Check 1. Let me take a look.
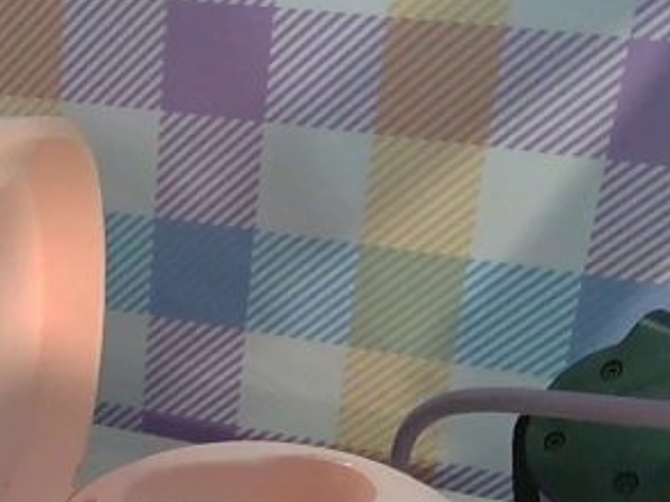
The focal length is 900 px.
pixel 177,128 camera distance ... 745 mm
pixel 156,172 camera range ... 755 mm
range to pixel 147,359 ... 786 mm
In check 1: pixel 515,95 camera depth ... 703 mm
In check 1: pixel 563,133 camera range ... 703 mm
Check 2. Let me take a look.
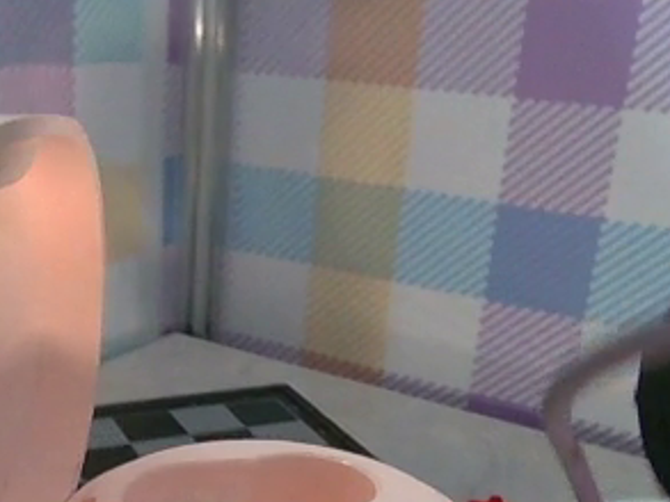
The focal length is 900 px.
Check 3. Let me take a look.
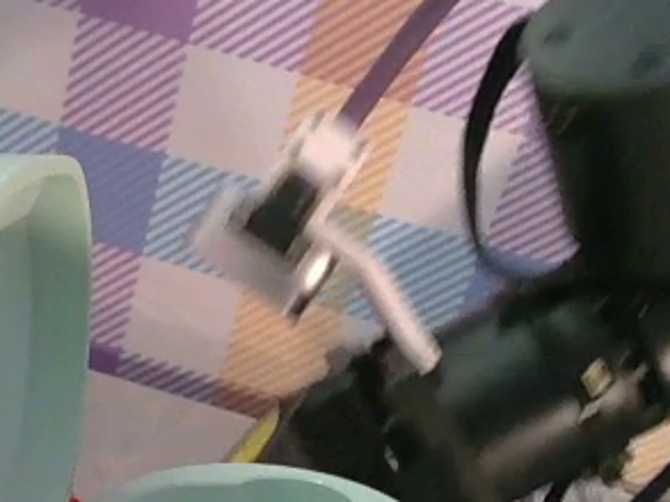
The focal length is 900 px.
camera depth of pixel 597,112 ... 204 mm
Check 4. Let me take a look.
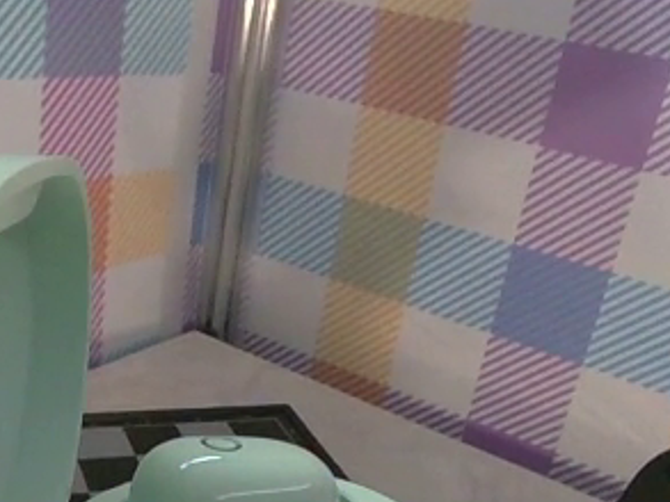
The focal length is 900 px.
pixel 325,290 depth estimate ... 930 mm
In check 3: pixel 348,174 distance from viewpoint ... 243 mm
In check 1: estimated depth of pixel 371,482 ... 91 mm
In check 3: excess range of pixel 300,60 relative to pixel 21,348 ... 610 mm
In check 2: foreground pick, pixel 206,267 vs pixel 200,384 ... pixel 200,384
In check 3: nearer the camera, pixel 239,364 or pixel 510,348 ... pixel 510,348
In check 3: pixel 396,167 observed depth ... 716 mm
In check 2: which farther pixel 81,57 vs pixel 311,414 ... pixel 81,57
